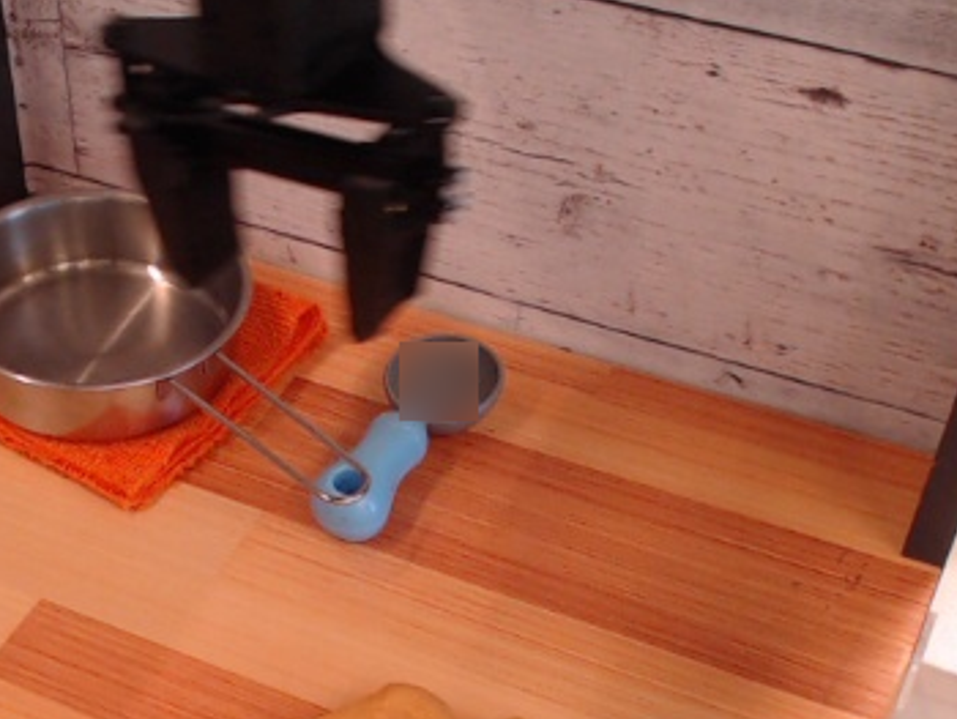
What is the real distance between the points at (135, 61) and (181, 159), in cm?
2.8
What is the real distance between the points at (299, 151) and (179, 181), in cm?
4.0
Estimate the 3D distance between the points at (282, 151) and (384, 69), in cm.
3.3
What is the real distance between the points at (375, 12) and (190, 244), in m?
0.081
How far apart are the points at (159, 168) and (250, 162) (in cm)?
2.5
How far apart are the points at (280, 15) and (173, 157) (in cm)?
6.2
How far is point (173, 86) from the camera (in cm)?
43.5
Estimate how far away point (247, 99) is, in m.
0.407
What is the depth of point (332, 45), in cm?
40.8
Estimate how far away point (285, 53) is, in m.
0.395
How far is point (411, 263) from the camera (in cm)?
44.3
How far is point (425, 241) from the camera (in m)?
0.436
